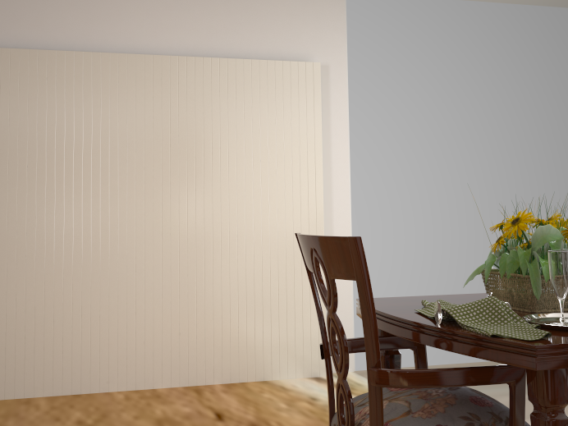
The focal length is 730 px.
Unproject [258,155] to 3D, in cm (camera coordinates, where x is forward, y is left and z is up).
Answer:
(443, 15, 35)

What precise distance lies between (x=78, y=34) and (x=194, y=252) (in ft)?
4.79

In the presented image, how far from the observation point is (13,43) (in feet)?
13.3

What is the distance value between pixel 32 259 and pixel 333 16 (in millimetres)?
2410

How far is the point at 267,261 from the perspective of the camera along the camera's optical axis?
4446mm

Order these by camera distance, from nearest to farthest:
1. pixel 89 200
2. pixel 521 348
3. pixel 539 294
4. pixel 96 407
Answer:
1. pixel 521 348
2. pixel 539 294
3. pixel 96 407
4. pixel 89 200

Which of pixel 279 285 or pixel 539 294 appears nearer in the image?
pixel 539 294

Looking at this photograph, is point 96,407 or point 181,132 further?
point 181,132

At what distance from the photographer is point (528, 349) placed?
1304mm

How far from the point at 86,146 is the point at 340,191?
1.62 m

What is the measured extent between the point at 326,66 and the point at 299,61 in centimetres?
22

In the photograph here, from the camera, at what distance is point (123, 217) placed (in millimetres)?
4171

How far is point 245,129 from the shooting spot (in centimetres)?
441

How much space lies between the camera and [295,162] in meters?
4.51

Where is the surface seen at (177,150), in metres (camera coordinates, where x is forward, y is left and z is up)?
(4.27, 0.63, 0.37)

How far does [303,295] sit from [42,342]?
1555 mm

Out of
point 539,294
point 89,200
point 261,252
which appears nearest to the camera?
point 539,294

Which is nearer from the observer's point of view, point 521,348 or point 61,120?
point 521,348

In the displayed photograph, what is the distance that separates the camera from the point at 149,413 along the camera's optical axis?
3715 millimetres

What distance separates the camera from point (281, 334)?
4.47m

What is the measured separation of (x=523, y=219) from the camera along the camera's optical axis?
5.58 ft

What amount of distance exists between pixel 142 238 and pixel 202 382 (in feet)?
3.00

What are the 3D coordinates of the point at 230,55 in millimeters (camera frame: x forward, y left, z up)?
(4451, 334, 981)
